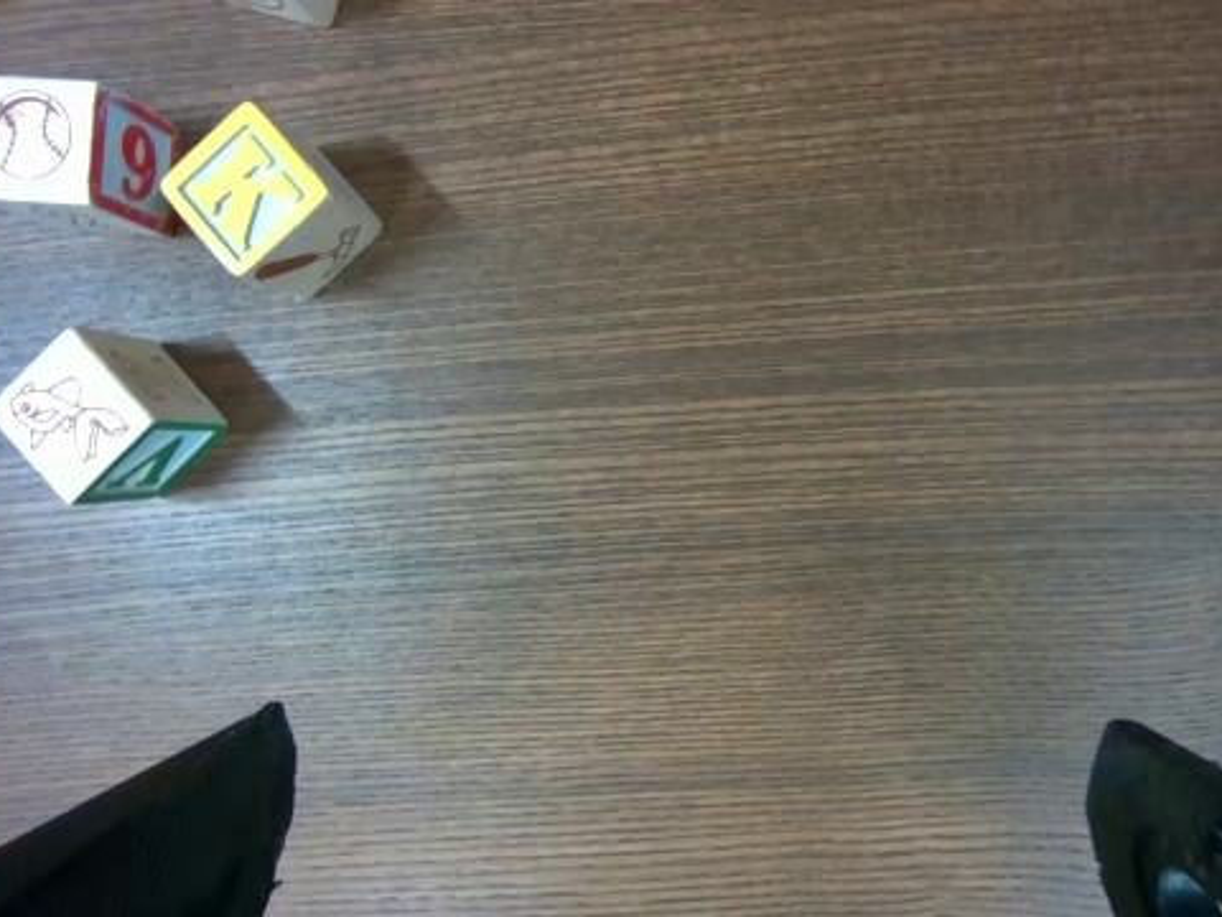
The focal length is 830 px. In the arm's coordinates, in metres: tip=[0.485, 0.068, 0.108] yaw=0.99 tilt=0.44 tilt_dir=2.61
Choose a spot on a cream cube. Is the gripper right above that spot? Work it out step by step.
Cream cube: at (70, 149)
Going straight down, the gripper lands at: (703, 598)
Gap right in the picture ≈ -0.148 m
Gap up in the picture ≈ 0.106 m
Picture right, in the arm's axes = (cos(yaw), sin(yaw)) = (cos(0.99), sin(0.99)) = (0.549, 0.836)
Picture up, in the arm's axes = (-sin(yaw), cos(yaw)) = (-0.836, 0.549)
Move = gap right × picture right + gap up × picture up = -0.148 × (0.549, 0.836) + 0.106 × (-0.836, 0.549) = (-0.170, -0.066) m
New position = tip + move = (0.485, 0.068) + (-0.170, -0.066) = (0.315, 0.002) m
Length of the move = √((-0.170)² + (-0.066)²) = 0.182 m
Lined up (within 0.02 m)? 0.182 ≥ 0.02, so no
